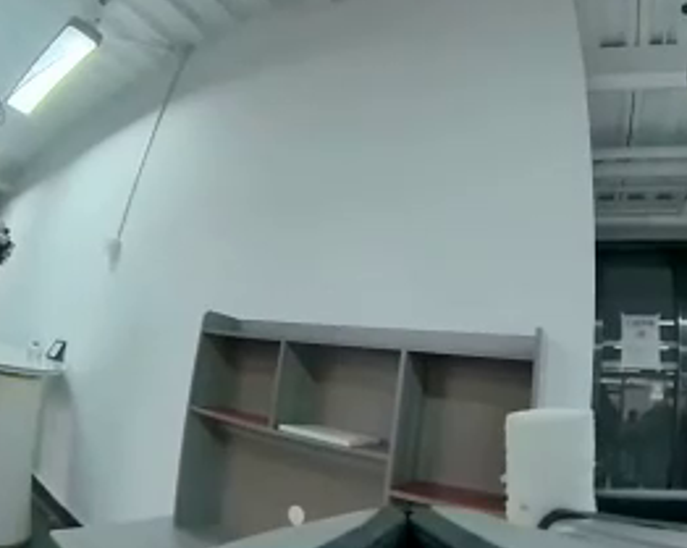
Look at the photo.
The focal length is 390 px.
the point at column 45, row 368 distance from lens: 142 cm.
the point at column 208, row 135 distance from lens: 167 cm.
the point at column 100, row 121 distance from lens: 261 cm.
